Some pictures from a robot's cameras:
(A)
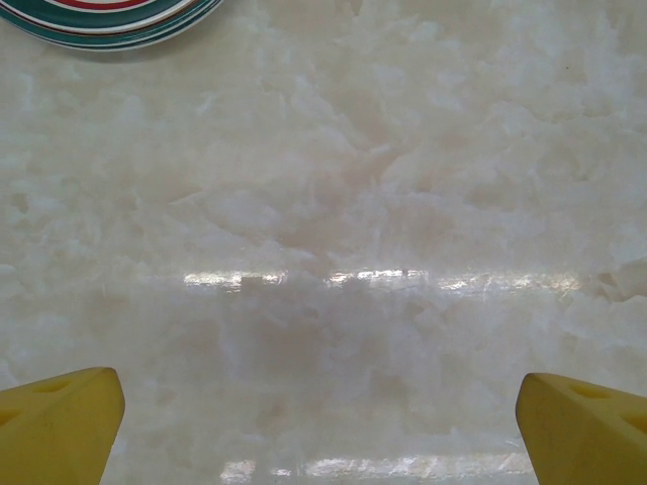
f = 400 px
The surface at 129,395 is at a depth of 25.4 cm.
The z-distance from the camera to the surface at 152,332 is 25.6 cm.
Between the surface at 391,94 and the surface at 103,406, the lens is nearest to the surface at 103,406.
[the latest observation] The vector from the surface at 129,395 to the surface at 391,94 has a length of 26.1 cm.
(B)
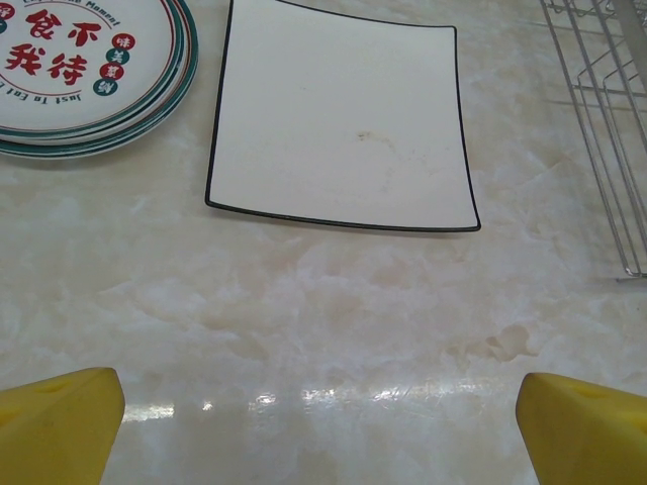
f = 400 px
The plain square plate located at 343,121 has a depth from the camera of 35.5 cm.
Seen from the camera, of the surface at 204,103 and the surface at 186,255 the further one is the surface at 204,103.
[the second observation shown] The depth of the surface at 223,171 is 31.4 cm.
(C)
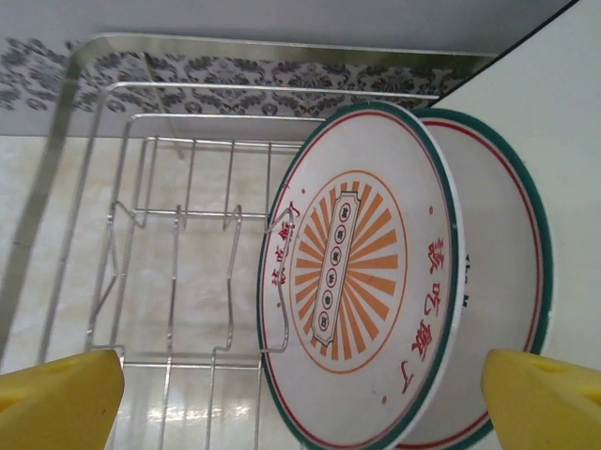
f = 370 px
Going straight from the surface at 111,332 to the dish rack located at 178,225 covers 9.5 cm.
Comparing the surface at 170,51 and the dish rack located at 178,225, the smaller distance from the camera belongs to the surface at 170,51.
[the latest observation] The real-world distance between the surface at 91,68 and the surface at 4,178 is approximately 13.9 cm.
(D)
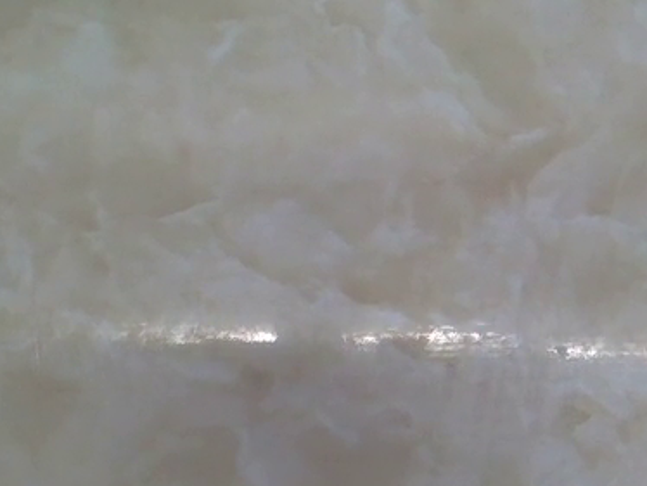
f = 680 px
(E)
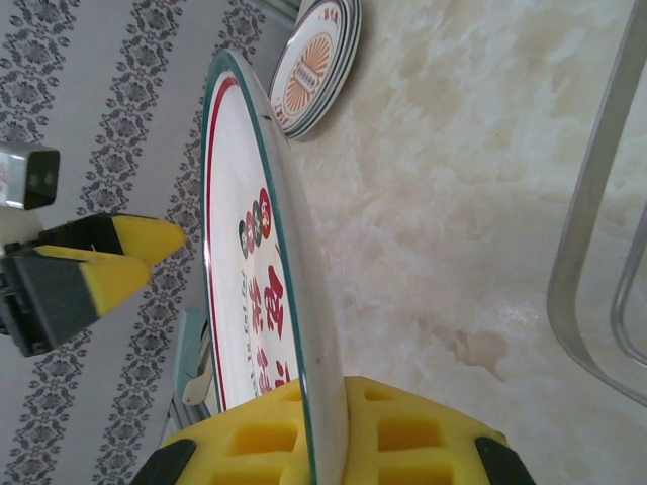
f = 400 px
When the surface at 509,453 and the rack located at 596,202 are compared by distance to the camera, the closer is the surface at 509,453.
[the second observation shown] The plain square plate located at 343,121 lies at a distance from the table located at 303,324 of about 18.3 cm.
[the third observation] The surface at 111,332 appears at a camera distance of 27.4 cm.
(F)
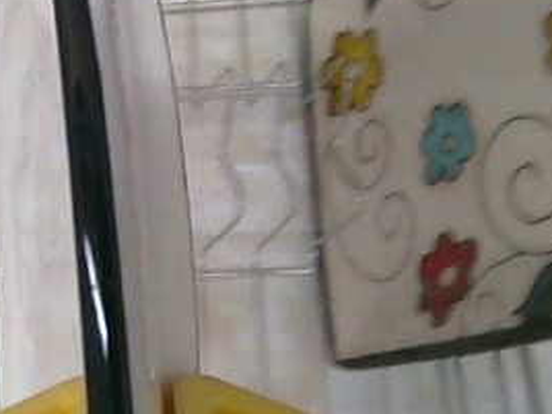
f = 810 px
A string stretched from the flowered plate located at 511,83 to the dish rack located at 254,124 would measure 18.8 cm.
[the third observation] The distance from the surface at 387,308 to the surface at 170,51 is 20.1 cm.
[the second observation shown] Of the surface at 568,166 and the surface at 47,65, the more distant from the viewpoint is the surface at 568,166.
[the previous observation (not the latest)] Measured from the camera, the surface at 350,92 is 47.1 cm away.
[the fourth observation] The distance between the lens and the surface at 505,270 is 25.6 cm.
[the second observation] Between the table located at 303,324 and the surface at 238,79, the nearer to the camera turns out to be the table located at 303,324.
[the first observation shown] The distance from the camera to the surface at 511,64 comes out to 26.8 cm.
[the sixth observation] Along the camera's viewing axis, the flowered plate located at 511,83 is 33.4 cm out.
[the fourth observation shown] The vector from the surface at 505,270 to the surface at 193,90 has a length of 13.4 cm.
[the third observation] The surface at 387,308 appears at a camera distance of 16.8 cm.
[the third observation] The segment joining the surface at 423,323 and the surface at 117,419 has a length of 23.2 cm.
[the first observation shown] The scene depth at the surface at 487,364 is 26.2 cm.
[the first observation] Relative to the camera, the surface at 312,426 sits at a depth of 25.7 cm.
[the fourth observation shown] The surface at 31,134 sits 25.6 cm from the camera.
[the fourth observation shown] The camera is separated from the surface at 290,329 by 25.3 cm.
